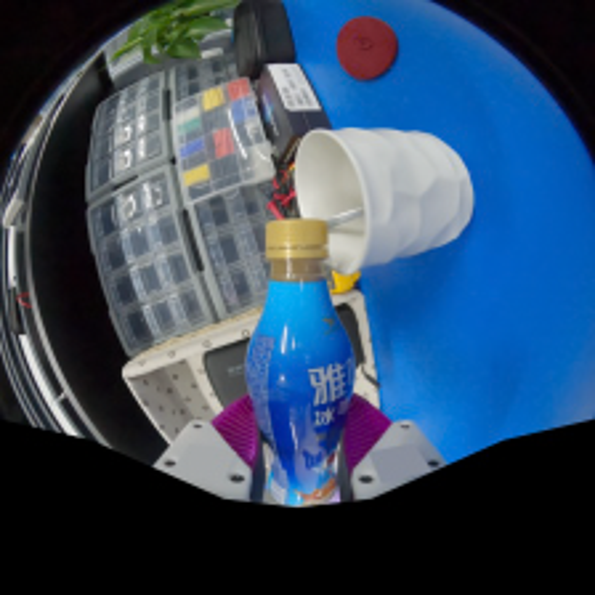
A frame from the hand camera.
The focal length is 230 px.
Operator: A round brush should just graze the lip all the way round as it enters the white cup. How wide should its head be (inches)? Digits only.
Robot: 3.0
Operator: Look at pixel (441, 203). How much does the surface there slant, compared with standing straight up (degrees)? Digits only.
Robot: 1
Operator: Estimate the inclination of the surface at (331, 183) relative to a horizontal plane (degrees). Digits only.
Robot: 74
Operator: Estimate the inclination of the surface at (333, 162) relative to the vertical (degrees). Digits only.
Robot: 13
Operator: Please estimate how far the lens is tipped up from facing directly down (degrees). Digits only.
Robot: 76
